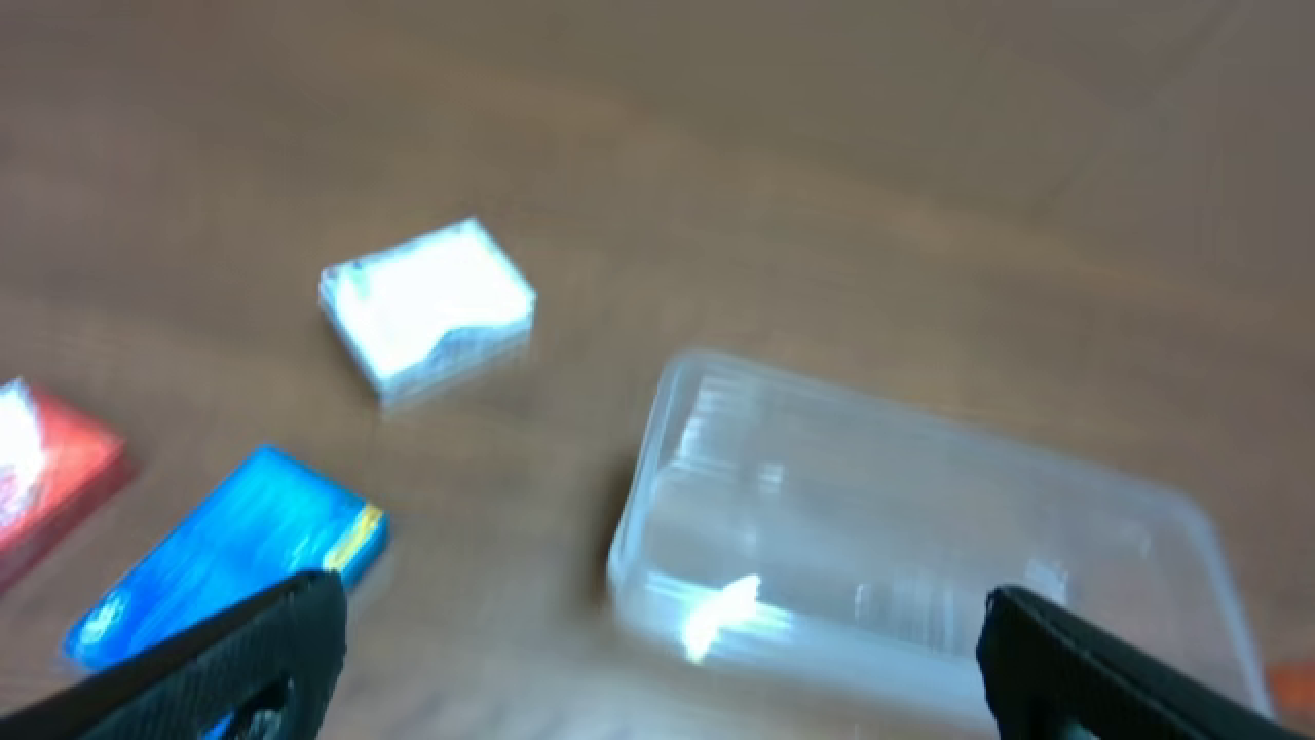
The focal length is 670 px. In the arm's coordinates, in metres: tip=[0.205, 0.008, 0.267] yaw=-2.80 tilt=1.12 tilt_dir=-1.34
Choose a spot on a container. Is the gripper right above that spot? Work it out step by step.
Container: at (833, 516)
Going straight down, the gripper lands: below the image
Gap right in the image ≈ 0.182 m
Gap up in the image ≈ 0.158 m
Image right, in the arm's axes = (cos(yaw), sin(yaw)) = (cos(-2.80), sin(-2.80)) = (-0.942, -0.335)
Image up, in the arm's axes = (-sin(yaw), cos(yaw)) = (0.335, -0.942)
Move = gap right * image right + gap up * image up = 0.182 * (-0.942, -0.335) + 0.158 * (0.335, -0.942) = (-0.119, -0.210) m
New position = tip + move = (0.205, 0.008) + (-0.119, -0.210) = (0.086, -0.202) m
Distance to move = sqrt((-0.119)^2 + (-0.210)^2) = 0.241 m
Lined up (within 0.02 m)? 0.241 >= 0.02, so no
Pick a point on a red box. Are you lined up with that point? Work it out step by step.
Red box: at (62, 482)
Going straight down, the gripper lands: below the image
Gap right in the image ≈ -0.231 m
Gap up in the image ≈ 0.115 m
Image right, in the arm's axes = (cos(yaw), sin(yaw)) = (cos(-2.80), sin(-2.80)) = (-0.942, -0.335)
Image up, in the arm's axes = (-sin(yaw), cos(yaw)) = (0.335, -0.942)
Move = gap right * image right + gap up * image up = -0.231 * (-0.942, -0.335) + 0.115 * (0.335, -0.942) = (0.256, -0.031) m
New position = tip + move = (0.205, 0.008) + (0.256, -0.031) = (0.461, -0.023) m
Distance to move = sqrt(0.256^2 + (-0.031)^2) = 0.258 m
Lined up (within 0.02 m)? 0.258 >= 0.02, so no
